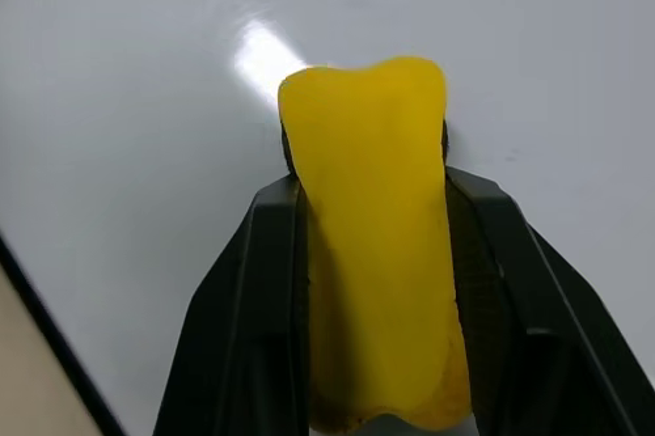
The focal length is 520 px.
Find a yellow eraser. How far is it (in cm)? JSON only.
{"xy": [375, 248], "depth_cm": 8.7}
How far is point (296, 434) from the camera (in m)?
0.067
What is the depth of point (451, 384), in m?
0.083
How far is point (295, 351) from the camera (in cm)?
6.4
